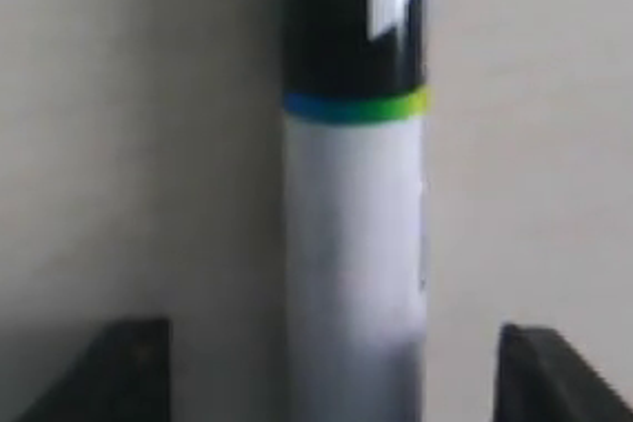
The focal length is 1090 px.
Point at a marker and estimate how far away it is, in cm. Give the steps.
Position in the image: (358, 300)
Edge pixels: (286, 158), (423, 156)
Apparent span = sqrt((423 - 286)^2 + (158 - 156)^2) = 137 px
True span: about 1.4 cm
Depth = focal length * true span / apparent span = 1090 * 1.4 / 137 = 11.1 cm
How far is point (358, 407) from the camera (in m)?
0.114
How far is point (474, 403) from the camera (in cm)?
13.5
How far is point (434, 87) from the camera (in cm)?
12.0
